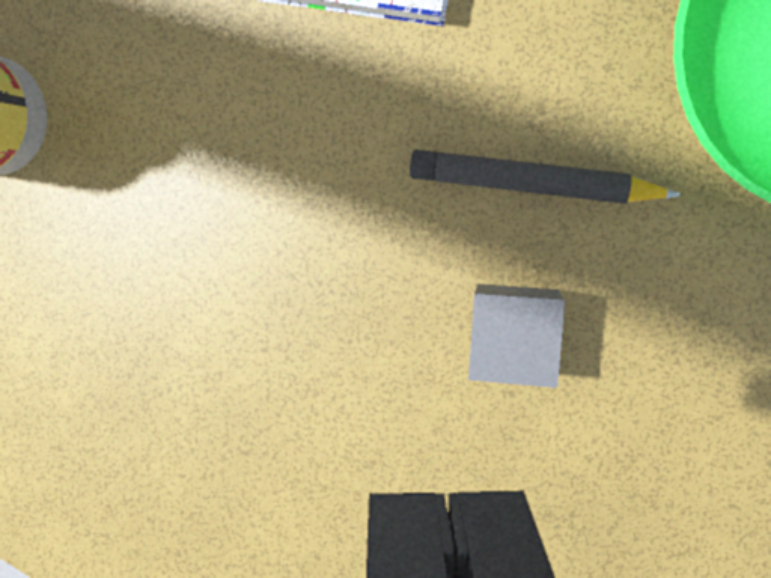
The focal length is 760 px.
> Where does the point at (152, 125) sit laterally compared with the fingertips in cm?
It's 11.7 cm left.
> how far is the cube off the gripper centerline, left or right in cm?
Something like 4.1 cm right.
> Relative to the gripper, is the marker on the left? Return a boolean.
false
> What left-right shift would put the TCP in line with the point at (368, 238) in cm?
Around 1.8 cm left.
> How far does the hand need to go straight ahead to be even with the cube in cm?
That'd be 16.1 cm.
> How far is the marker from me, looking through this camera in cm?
Maybe 31.3 cm.
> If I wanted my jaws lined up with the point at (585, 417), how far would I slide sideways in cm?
My estimate is 7.7 cm right.
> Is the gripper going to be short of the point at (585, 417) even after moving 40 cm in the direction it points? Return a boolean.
false
